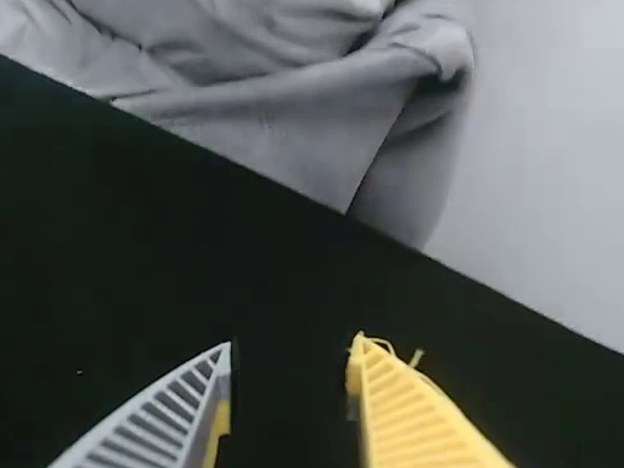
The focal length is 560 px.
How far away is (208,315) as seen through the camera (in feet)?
1.182

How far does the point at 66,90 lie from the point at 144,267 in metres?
0.153

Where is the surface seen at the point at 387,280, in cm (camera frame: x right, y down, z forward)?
(6.4, 4.0, 48.2)

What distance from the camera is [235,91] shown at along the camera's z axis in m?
0.457

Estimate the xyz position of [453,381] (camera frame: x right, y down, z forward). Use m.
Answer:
(0.112, 0.117, 0.456)

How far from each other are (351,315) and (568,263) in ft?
2.003

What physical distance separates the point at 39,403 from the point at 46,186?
13.8 cm

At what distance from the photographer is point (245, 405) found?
34.0cm

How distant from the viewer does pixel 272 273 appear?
1.353ft

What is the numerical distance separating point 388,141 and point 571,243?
51.4 centimetres

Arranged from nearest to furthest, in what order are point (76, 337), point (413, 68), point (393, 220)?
point (76, 337), point (413, 68), point (393, 220)

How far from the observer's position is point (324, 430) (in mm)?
363

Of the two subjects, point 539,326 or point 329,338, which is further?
point 539,326

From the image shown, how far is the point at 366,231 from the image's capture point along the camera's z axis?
1.661 ft

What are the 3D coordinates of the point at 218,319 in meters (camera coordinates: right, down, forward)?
(-0.061, 0.056, 0.362)

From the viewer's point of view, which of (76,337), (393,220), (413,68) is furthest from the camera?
(393,220)

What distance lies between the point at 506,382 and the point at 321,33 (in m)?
0.333

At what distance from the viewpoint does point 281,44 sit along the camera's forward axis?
43.7 centimetres

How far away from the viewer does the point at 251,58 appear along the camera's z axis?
17.36 inches

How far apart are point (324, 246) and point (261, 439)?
0.572ft

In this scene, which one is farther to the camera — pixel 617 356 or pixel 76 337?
pixel 617 356

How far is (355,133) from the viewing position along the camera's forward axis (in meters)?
0.511

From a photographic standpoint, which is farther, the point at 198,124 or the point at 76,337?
the point at 198,124
